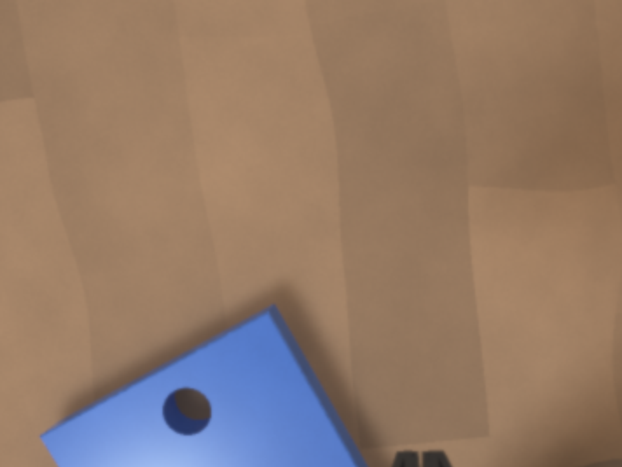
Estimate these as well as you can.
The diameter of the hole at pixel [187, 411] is 1.4 cm.
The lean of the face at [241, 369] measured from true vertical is 90 degrees.
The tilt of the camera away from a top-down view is 8 degrees.
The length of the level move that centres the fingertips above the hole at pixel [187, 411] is 6.4 cm.
